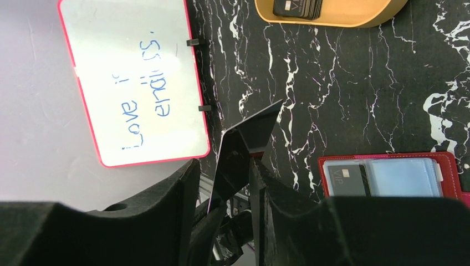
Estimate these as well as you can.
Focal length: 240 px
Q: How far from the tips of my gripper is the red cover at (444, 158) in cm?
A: ~23.0 centimetres.
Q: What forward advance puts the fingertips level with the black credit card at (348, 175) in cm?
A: ~7.9 centimetres.
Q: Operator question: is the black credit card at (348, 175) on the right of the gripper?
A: Yes.
